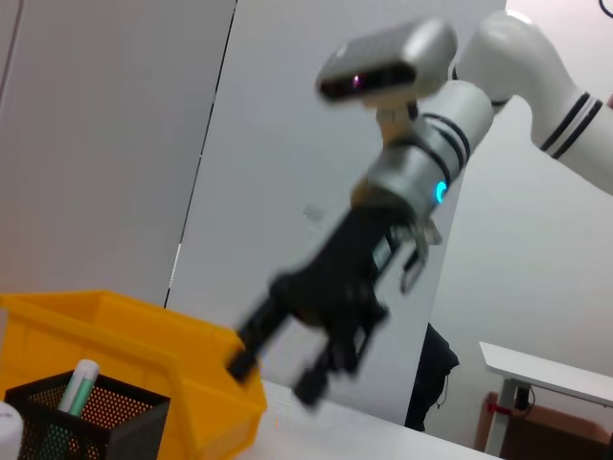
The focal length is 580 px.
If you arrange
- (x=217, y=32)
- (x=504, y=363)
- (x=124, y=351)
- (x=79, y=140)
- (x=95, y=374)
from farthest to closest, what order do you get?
(x=504, y=363) > (x=217, y=32) > (x=79, y=140) > (x=124, y=351) > (x=95, y=374)

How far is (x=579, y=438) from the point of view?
78.01 inches

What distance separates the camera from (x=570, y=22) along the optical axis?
2407 millimetres

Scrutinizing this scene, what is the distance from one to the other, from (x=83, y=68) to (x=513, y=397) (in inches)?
70.87

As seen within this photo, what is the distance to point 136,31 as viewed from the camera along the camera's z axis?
0.66 metres

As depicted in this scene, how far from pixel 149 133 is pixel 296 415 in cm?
39.8

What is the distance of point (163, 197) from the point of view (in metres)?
0.81

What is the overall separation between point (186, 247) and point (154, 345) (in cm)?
31.3

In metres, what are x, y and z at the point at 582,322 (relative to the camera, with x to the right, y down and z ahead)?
(1.142, 0.364, 2.381)

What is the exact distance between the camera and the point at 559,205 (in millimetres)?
2411

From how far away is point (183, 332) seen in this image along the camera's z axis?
1.912 ft

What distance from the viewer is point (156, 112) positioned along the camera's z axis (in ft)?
2.44

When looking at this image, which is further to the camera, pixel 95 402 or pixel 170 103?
pixel 170 103

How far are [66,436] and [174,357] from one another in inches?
4.89

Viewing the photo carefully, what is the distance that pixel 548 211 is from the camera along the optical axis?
7.936 feet

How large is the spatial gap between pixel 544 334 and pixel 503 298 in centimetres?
21.3

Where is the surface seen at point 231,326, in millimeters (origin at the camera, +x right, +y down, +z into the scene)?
(-103, 141, 876)

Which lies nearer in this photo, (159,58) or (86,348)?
(86,348)

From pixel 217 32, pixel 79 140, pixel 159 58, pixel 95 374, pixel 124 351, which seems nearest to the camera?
pixel 95 374

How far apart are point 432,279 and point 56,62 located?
1.791 ft

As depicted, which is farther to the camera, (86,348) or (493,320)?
(493,320)

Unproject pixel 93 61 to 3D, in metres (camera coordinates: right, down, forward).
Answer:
(-0.213, -0.176, 0.607)

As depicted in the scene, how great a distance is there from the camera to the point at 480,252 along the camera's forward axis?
8.088 feet
